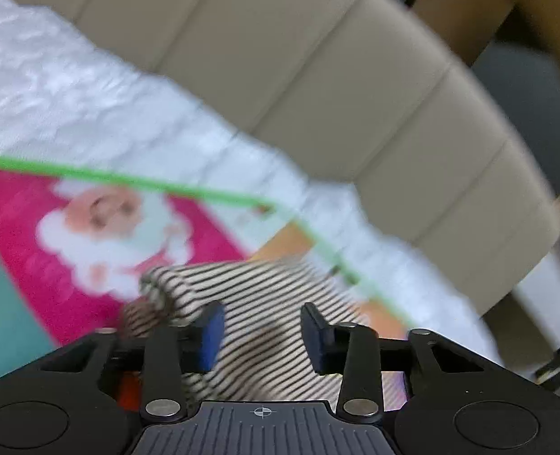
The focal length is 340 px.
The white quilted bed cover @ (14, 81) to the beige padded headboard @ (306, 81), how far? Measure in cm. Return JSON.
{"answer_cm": 38.7}
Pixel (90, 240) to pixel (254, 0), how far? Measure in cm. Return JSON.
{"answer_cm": 40.0}
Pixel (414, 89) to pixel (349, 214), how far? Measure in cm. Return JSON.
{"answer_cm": 22.5}
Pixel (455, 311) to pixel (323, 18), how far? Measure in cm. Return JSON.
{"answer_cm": 57.2}
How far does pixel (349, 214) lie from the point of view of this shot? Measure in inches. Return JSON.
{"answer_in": 19.3}
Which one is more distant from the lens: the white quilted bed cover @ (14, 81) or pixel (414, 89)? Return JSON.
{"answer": "pixel (414, 89)"}
